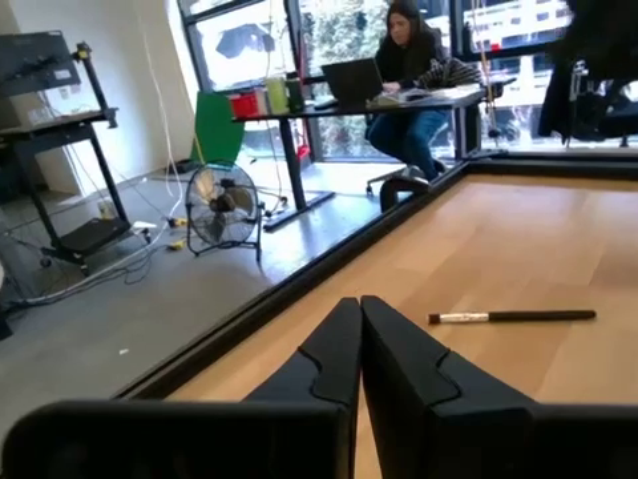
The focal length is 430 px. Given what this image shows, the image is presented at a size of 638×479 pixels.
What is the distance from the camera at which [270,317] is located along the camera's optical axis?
43.8 centimetres

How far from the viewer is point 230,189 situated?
2.809 metres

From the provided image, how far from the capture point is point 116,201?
3.290 m

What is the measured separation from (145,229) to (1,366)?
145.3 centimetres

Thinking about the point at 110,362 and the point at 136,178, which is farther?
the point at 136,178

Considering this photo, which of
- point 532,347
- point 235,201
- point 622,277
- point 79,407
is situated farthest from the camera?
point 235,201

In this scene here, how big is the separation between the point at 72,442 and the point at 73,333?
8.528 ft

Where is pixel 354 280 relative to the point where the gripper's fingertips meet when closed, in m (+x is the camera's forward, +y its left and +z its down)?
(0.376, -0.030, 0.025)

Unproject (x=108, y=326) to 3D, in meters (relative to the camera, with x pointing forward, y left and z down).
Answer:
(2.260, 1.119, 0.462)

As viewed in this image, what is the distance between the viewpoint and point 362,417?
0.986 ft

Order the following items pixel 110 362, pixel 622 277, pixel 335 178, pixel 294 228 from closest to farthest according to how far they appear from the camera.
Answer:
pixel 622 277, pixel 110 362, pixel 294 228, pixel 335 178

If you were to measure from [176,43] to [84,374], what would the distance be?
3.923 metres

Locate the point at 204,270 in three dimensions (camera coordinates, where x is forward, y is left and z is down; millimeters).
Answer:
(2712, 726, 198)

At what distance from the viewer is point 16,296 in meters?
2.715

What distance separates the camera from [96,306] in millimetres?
2503

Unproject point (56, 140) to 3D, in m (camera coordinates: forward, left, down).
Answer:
(2.895, 1.785, -0.673)

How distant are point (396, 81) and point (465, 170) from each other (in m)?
2.335

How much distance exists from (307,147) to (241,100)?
149.8cm

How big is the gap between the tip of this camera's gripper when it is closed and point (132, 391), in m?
0.302

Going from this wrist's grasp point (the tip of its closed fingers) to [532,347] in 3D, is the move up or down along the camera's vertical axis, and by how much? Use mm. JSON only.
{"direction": "down", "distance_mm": 65}

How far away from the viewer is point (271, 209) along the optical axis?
3493 mm

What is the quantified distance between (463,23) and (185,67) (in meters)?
3.050

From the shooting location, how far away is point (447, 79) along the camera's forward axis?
2.374 metres

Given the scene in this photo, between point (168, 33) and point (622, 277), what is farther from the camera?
point (168, 33)

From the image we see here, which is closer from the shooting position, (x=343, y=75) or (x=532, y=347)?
(x=532, y=347)

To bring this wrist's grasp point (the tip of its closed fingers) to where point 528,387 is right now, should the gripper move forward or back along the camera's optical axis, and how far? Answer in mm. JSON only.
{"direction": "forward", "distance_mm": 192}

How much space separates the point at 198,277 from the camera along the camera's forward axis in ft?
8.670
